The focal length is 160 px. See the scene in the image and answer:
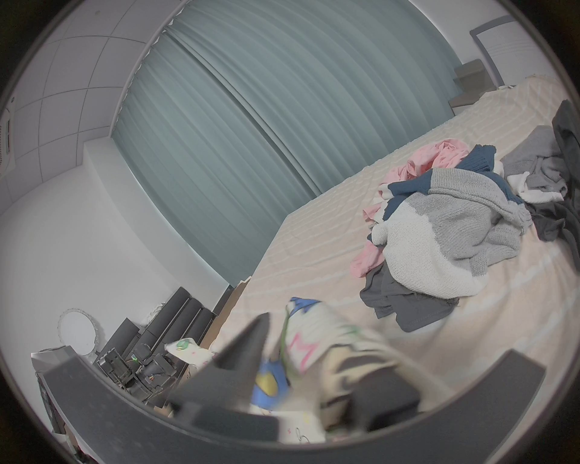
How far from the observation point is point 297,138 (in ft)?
3.359

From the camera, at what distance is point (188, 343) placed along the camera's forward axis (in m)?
0.269

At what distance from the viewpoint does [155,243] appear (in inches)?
56.63

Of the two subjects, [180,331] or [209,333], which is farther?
[209,333]

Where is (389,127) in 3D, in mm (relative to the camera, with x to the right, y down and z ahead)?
(695, -733, 850)

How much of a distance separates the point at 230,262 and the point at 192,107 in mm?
1645

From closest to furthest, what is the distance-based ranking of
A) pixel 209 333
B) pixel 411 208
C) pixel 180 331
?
pixel 411 208 < pixel 180 331 < pixel 209 333

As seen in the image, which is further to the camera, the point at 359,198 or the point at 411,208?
the point at 359,198

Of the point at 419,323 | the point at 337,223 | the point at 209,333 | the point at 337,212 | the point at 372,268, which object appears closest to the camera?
the point at 419,323

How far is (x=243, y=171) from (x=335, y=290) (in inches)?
47.86

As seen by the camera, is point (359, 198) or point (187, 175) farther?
point (187, 175)

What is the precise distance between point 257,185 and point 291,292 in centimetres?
106.3

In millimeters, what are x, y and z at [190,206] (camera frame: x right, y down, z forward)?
(-1067, -276, 1497)

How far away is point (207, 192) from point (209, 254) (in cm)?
78.8

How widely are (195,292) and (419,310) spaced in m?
2.025

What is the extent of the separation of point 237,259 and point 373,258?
169.7 cm

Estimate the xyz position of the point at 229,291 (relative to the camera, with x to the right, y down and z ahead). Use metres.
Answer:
(-0.811, 0.796, 1.958)

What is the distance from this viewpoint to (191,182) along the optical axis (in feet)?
4.476

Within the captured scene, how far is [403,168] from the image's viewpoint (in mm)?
308

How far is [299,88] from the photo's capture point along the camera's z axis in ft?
2.752

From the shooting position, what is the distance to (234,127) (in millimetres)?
1049

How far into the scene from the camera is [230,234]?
159.3cm

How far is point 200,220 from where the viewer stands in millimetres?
1562
